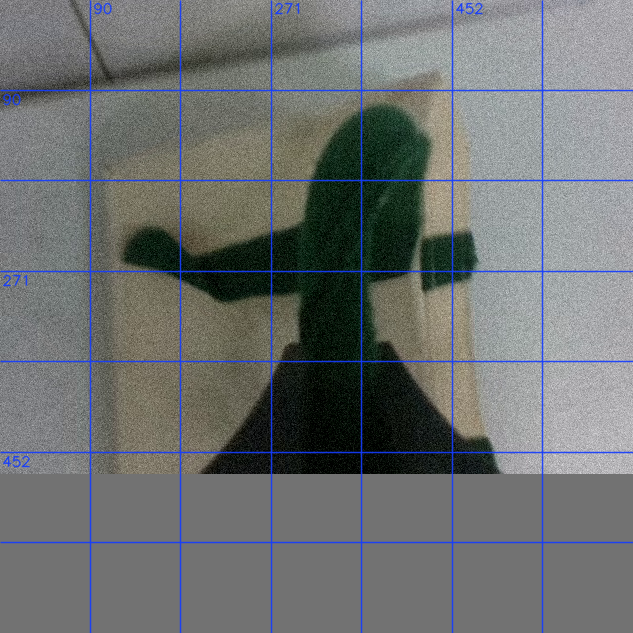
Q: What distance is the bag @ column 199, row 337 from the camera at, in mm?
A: 414
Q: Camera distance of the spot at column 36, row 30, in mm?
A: 402
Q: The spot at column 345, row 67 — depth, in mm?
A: 459
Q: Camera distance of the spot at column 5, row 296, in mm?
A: 406
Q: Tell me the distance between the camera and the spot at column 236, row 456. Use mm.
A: 82
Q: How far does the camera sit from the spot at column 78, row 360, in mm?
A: 404
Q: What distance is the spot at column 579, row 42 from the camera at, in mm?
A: 482
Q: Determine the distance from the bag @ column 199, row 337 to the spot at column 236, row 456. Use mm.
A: 342
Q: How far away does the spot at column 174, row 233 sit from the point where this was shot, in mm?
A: 424
